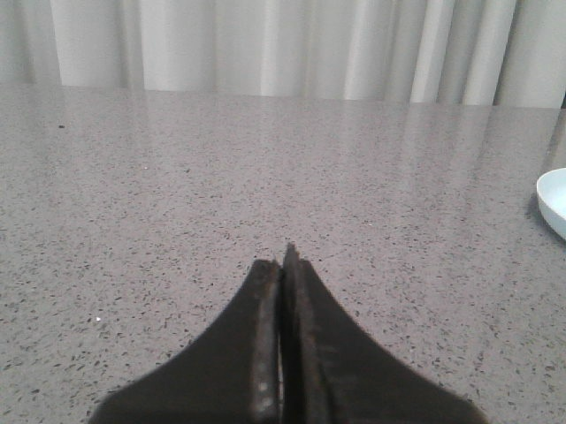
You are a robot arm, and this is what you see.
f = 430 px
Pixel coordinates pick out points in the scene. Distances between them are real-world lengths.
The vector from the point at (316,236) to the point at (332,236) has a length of 0.4 inches.
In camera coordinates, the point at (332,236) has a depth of 11.8 inches.
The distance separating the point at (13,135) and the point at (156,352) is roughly 14.6 inches.
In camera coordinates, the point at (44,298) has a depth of 9.0 inches.
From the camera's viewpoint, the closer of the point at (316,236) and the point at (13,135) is the point at (316,236).
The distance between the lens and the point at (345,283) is 9.9 inches.
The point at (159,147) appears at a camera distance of 17.6 inches.
